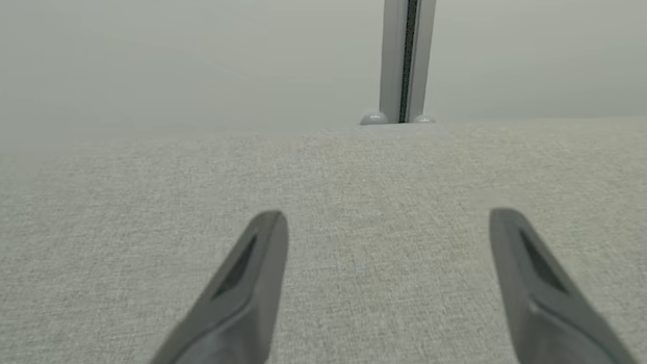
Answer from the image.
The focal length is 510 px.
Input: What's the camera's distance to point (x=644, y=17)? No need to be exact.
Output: 63 cm
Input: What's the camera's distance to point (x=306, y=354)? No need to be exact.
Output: 19 cm
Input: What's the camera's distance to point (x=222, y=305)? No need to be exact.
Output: 8 cm
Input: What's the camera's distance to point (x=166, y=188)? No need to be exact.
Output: 29 cm
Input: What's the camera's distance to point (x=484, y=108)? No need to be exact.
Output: 69 cm
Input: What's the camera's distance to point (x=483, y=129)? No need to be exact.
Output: 36 cm
